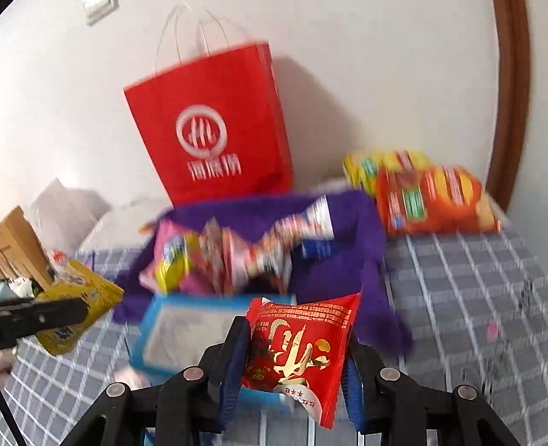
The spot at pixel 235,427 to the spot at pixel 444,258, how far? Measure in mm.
About 314 millimetres.
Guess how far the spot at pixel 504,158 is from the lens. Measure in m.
About 0.404 metres.
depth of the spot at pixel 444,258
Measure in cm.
About 28.8 centimetres.
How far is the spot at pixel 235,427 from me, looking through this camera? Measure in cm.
About 18.4 centimetres.
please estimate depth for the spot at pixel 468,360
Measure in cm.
About 17.8 centimetres.
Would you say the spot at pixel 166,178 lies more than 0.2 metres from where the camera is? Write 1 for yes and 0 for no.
1
